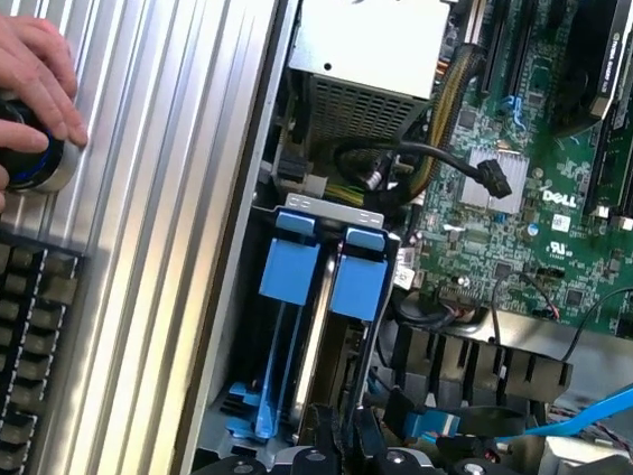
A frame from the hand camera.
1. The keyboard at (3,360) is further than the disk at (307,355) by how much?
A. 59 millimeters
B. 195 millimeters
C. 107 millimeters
C
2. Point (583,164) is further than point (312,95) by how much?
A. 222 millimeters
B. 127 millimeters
B
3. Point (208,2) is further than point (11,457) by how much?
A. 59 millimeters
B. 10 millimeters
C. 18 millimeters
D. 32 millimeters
A
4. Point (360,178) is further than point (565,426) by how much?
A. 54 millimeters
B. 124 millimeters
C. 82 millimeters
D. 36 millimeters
B
